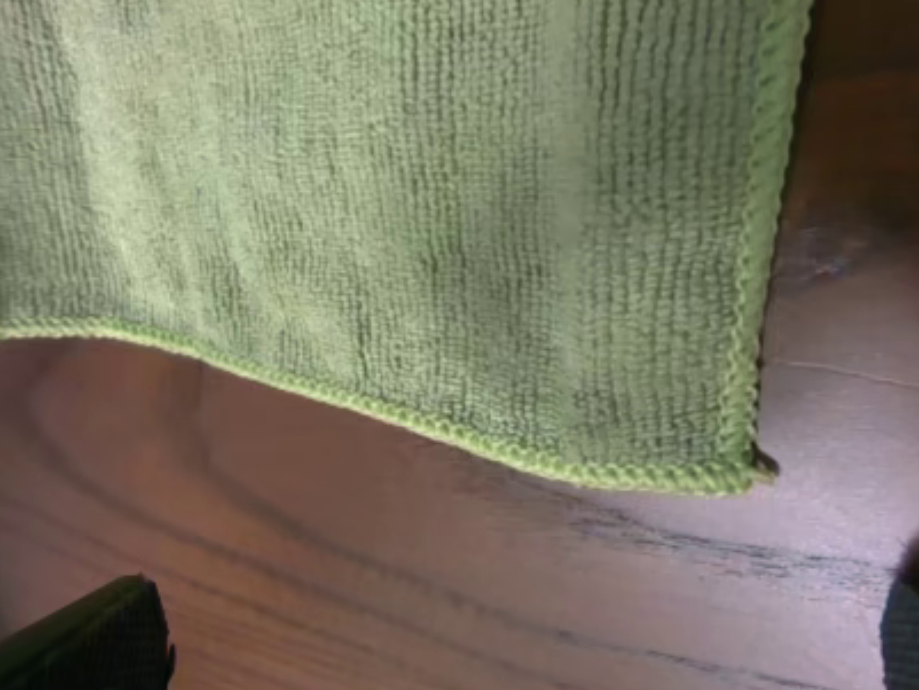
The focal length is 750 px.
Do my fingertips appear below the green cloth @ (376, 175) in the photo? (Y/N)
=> Y.
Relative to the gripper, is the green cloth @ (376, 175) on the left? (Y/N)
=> Y.
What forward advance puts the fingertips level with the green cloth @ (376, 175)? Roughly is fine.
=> Around 5 cm to go.
